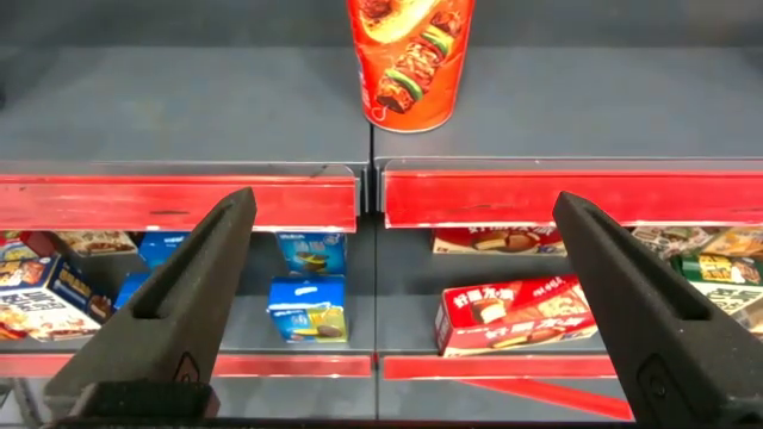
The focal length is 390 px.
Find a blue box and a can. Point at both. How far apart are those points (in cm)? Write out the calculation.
Blue box: at (305, 302), depth ≈ 47.4 cm
Can: at (409, 31), depth ≈ 23.4 cm
Difference in the image plane ≈ 24.2 cm
Depth difference = 47.4 - 23.4 = 24.0 cm
Distance = √(difference in the image plane² + depth difference²) = √(24.2² + 24.0²) = 34.1 cm
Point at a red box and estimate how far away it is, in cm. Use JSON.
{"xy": [496, 316], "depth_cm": 48.9}
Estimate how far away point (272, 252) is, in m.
0.628
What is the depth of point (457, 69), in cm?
26.2
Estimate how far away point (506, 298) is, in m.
0.500
